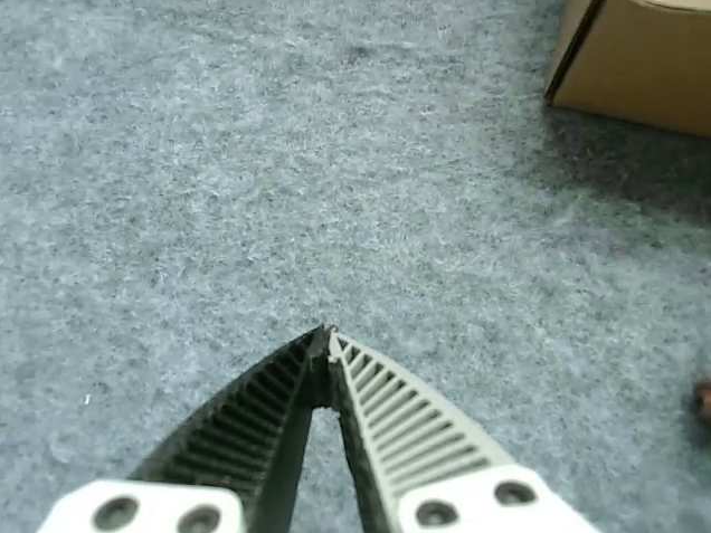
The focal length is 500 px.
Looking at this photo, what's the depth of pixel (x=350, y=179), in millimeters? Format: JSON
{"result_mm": 166}
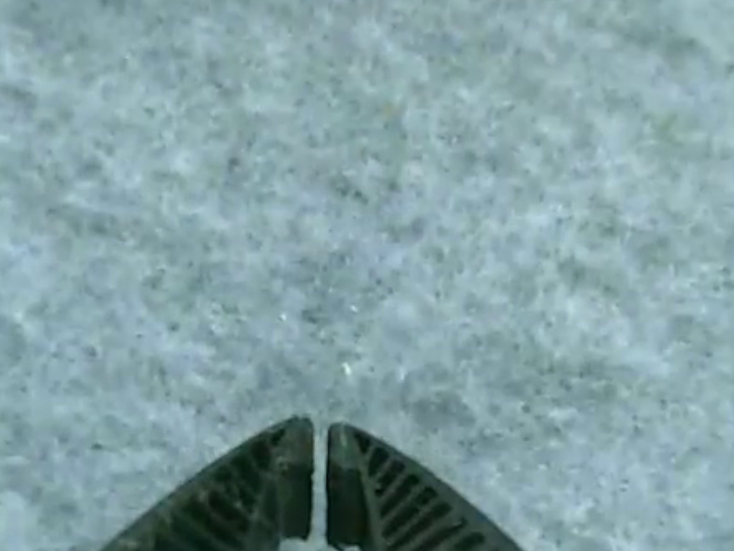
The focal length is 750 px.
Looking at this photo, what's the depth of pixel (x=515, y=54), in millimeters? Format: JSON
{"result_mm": 148}
